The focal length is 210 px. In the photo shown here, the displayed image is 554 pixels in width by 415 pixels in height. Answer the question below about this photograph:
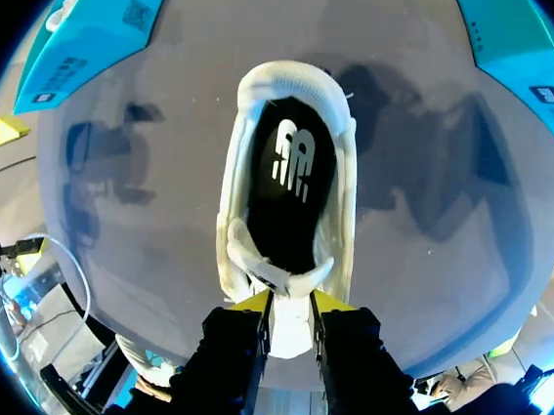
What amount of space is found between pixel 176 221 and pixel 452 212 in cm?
32.8

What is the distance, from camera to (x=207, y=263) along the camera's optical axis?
0.238 meters

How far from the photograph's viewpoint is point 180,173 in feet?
0.680

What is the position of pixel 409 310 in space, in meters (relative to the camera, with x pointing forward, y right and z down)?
(0.223, 0.188, 0.147)

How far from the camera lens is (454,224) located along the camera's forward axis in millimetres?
177

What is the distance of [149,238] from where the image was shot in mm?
244

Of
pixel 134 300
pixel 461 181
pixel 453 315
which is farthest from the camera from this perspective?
pixel 134 300

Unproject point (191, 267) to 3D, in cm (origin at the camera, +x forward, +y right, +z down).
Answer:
(24.5, -11.4, 7.6)

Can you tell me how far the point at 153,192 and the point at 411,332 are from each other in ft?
1.414

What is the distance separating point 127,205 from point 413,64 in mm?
385

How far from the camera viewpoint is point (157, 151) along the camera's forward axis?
0.203 m

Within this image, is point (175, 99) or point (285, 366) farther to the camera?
point (285, 366)

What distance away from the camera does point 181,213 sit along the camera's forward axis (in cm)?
22.2

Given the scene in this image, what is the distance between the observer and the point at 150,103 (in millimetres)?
187

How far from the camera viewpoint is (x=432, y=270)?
200 mm

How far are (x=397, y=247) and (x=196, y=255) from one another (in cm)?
23.7

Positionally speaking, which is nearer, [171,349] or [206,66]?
[206,66]

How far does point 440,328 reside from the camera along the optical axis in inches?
9.02

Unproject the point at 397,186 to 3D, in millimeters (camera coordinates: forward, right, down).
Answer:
(179, 118, -21)

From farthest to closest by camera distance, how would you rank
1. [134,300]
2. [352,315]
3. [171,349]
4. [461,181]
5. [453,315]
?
1. [171,349]
2. [134,300]
3. [453,315]
4. [461,181]
5. [352,315]

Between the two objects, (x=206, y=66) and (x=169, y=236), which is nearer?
(x=206, y=66)

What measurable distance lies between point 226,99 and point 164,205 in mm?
141

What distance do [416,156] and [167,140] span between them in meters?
0.263
